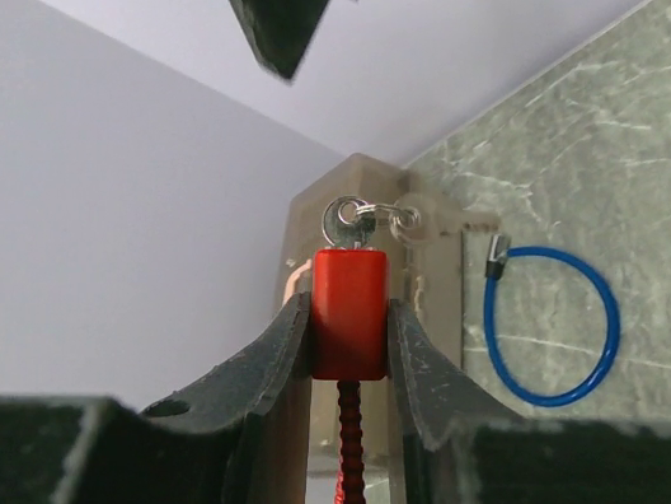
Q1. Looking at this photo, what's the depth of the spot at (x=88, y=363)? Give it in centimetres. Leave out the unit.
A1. 73.0

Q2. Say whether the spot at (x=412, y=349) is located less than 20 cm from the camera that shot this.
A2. Yes

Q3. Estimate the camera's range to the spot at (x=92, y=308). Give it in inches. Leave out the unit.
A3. 29.7

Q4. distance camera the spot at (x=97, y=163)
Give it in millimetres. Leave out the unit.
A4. 824

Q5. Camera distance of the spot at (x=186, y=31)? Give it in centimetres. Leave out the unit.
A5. 87.1

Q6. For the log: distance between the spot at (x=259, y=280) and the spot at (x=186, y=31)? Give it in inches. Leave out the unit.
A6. 16.1

